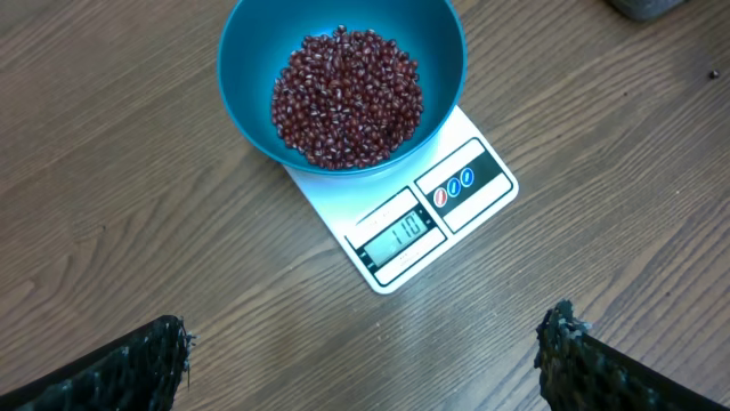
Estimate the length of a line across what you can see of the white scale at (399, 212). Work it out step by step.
True span ≈ 15.2 cm
Edge pixels: (333, 234), (477, 129)
Span in the image = √((477 - 333)² + (234 - 129)²) = 178 px
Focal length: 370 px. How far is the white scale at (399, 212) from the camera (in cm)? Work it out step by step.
Distance = focal length × true span / span in the image = 370 × 15.2 / 178 = 31.6 cm
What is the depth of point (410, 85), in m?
0.297
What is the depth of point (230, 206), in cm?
33.4
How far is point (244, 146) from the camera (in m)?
0.346
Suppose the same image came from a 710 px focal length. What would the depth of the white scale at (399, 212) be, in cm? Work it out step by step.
Distance = focal length × true span / span in the image = 710 × 15.2 / 178 = 60.6 cm
